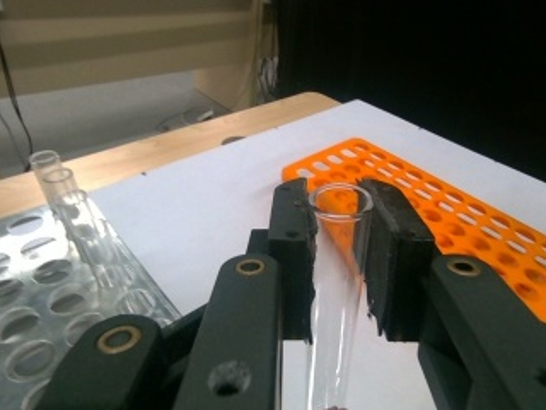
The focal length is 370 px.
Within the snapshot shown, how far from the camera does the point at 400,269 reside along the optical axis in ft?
0.262

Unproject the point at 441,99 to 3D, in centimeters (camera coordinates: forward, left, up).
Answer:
(113.0, -53.0, 33.1)

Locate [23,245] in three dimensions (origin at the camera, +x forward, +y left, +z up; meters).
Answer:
(0.221, 0.143, -0.023)

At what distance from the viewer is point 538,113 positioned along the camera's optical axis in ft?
3.035

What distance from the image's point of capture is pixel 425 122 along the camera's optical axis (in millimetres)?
1197

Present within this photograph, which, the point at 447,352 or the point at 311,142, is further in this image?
the point at 311,142

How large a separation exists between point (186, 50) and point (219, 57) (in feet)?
0.554

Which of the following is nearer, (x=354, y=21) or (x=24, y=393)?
(x=24, y=393)

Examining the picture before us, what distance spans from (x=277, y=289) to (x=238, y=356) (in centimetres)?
1.8

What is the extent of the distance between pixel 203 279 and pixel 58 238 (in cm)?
11.3

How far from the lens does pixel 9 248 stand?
21.9 centimetres

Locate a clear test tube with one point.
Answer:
(336,282)

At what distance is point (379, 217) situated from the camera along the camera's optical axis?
0.294 feet

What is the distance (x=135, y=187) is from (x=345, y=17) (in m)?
1.212

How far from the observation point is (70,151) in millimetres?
1691

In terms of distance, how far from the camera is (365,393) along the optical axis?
0.239 meters

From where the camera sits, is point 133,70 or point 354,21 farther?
point 133,70

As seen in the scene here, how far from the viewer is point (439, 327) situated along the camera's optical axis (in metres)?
0.074
